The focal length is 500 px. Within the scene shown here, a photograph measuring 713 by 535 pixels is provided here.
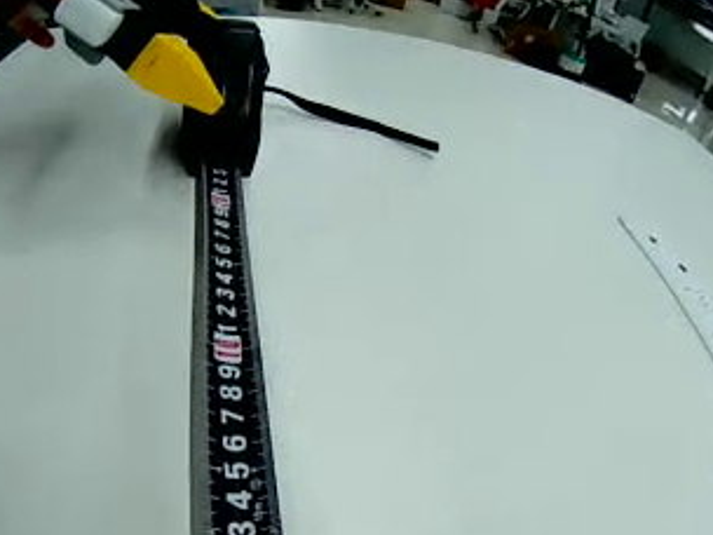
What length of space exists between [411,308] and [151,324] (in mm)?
118

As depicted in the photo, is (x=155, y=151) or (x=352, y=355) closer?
(x=352, y=355)

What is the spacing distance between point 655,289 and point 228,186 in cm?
29.7

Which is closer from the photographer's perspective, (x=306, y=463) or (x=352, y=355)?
(x=306, y=463)

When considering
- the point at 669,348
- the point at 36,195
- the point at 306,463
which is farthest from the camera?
the point at 669,348

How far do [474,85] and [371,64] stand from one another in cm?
12.7

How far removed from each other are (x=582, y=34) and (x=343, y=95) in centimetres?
504.4

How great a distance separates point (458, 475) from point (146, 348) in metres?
0.131

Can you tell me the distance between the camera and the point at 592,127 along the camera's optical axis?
583 millimetres

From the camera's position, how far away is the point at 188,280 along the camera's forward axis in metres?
0.214

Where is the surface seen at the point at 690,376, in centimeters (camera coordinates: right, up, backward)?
(21.3, -5.4, -25.5)

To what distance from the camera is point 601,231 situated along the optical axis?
0.354 meters

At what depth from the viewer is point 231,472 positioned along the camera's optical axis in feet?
0.454

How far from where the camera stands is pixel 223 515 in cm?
12.7

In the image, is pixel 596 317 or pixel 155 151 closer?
pixel 596 317

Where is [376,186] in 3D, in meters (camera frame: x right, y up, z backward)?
(0.013, 0.052, -0.313)

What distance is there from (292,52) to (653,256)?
405 millimetres

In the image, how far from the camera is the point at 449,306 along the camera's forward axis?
240 mm

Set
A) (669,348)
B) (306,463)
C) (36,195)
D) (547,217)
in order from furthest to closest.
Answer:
(547,217), (669,348), (36,195), (306,463)

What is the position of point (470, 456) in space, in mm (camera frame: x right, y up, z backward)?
(46, -70, -177)

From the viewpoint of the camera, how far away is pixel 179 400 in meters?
0.167

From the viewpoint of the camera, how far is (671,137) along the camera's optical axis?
78.1cm

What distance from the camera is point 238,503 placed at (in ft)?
0.430
